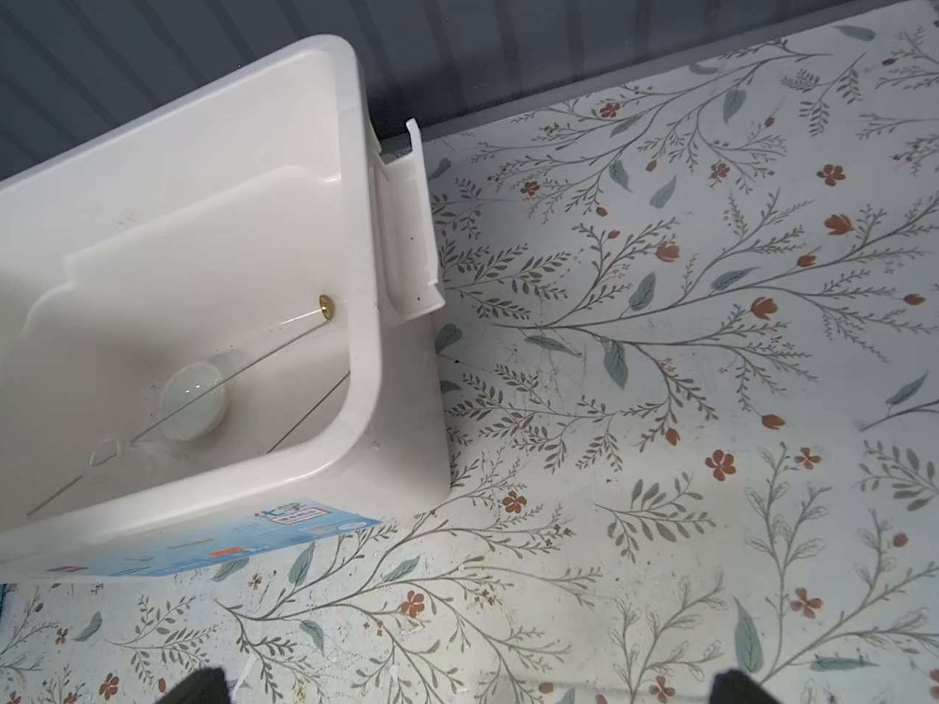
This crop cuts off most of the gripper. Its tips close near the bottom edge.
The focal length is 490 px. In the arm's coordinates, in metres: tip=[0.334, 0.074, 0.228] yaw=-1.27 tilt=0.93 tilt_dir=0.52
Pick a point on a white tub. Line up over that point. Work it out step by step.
White tub: at (135, 261)
Where the gripper would land: (566, 669)
Error right in the picture ≈ -0.276 m
Error up in the picture ≈ 0.253 m
Picture right, in the arm's axes = (cos(yaw), sin(yaw)) = (cos(-1.27), sin(-1.27)) = (0.296, -0.955)
Picture up, in the arm's axes = (-sin(yaw), cos(yaw)) = (0.955, 0.296)
Move = error right * picture right + error up * picture up = -0.276 * (0.296, -0.955) + 0.253 * (0.955, 0.296) = (0.160, 0.338) m
New position = tip + move = (0.334, 0.074) + (0.160, 0.338) = (0.494, 0.412) m
Length of the move = sqrt(0.160^2 + 0.338^2) = 0.374 m
Already lined up (within 0.02 m)? 0.374 >= 0.02, so no
